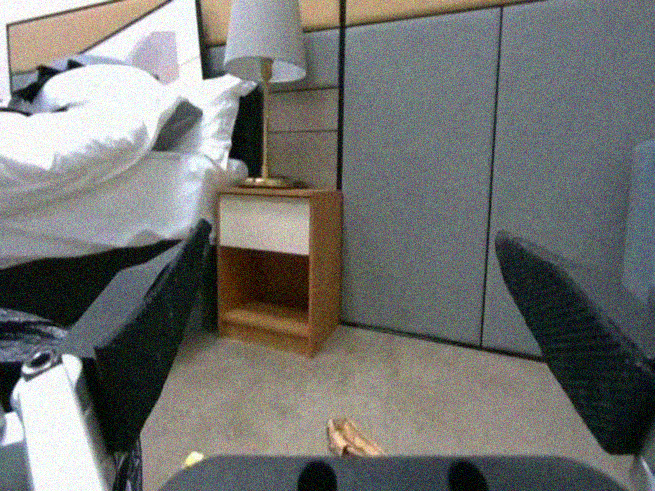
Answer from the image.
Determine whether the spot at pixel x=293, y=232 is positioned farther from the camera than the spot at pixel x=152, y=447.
yes
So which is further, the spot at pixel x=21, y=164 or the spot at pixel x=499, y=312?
the spot at pixel x=499, y=312
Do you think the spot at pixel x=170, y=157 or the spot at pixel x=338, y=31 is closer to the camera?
the spot at pixel x=170, y=157
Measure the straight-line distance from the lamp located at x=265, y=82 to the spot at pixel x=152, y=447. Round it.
approximately 95 cm
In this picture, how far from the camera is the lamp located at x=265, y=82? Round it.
approximately 123 cm
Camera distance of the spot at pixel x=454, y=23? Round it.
approximately 114 cm
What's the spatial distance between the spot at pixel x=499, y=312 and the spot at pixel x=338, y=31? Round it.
approximately 98 cm
